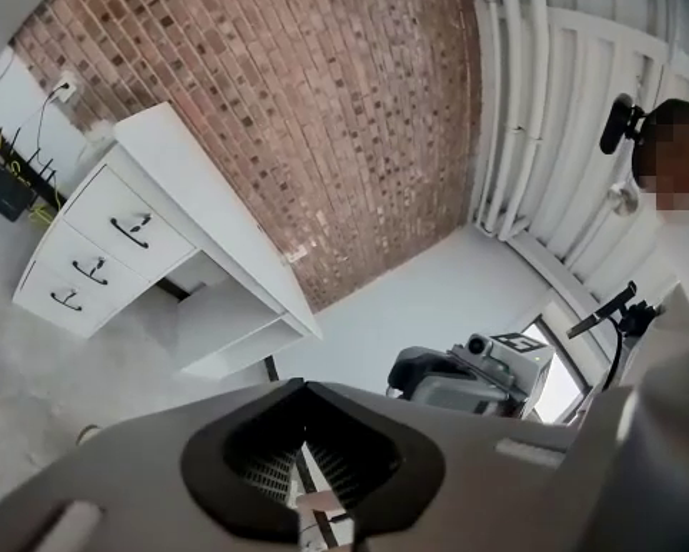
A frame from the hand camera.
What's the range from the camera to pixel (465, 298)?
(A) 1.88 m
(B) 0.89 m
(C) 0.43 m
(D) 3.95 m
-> (A)
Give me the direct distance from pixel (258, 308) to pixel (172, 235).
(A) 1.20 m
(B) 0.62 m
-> (B)
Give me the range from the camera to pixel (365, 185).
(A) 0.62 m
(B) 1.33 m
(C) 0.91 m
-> (B)
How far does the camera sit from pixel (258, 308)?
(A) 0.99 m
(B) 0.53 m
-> (A)
